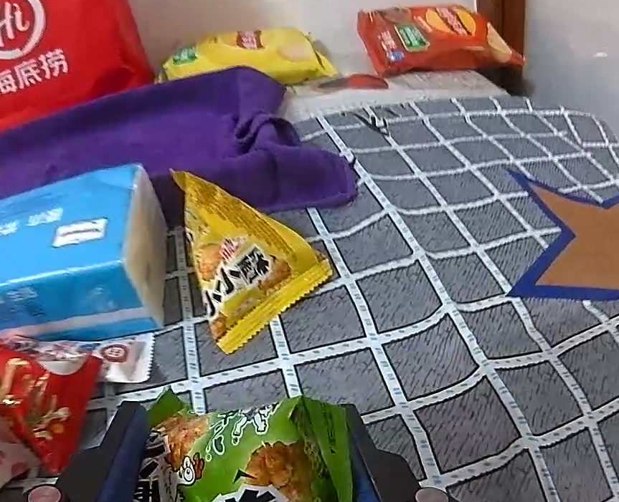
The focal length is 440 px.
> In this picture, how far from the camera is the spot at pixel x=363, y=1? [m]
About 0.516 meters from the camera.
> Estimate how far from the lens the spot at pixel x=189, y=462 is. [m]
Looks like 0.086 meters.
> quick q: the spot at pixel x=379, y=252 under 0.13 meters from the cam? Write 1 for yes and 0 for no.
0
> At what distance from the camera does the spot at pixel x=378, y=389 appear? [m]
The depth is 0.183 meters.
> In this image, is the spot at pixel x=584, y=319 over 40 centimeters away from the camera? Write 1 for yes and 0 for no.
0
